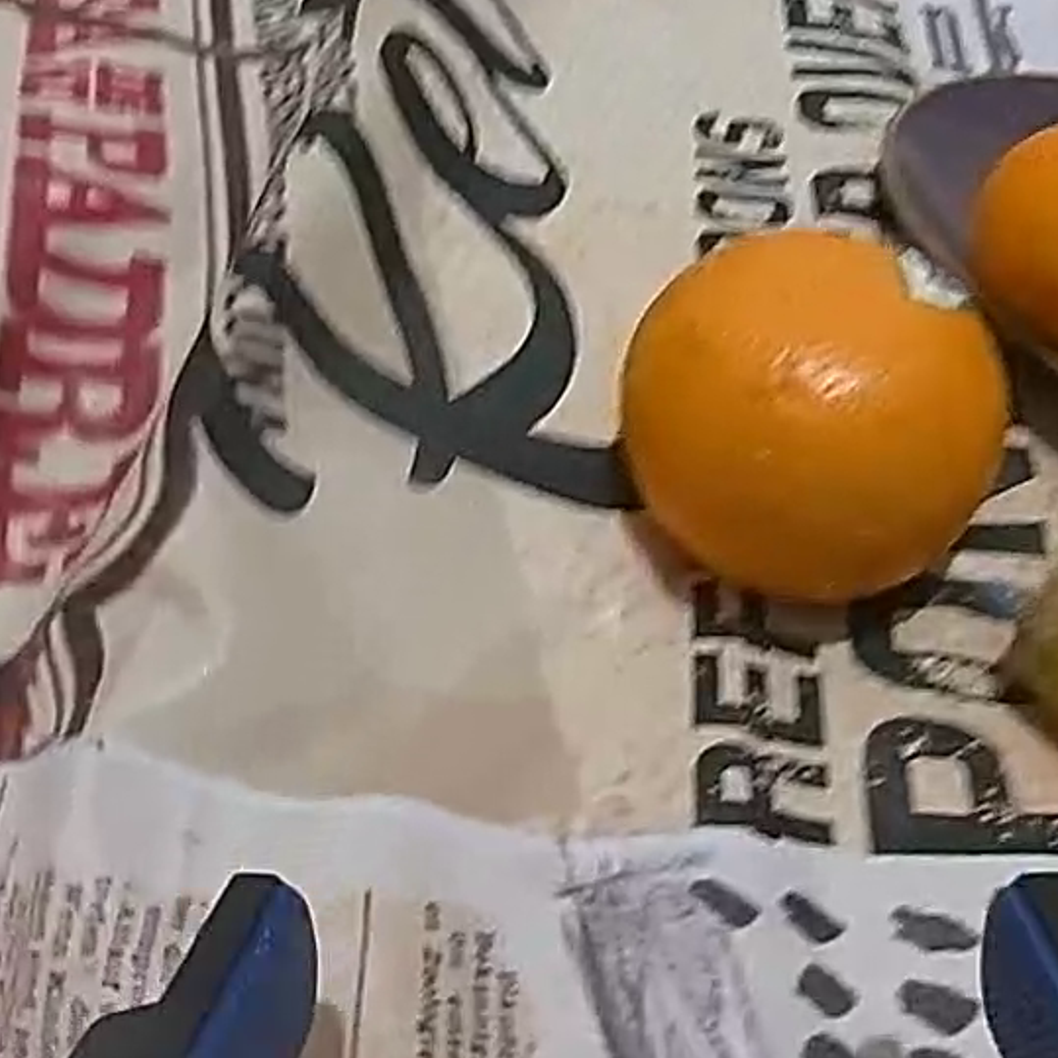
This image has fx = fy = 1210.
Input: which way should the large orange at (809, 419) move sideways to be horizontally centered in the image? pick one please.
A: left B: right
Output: A
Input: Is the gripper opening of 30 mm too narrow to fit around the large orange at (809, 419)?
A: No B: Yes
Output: B
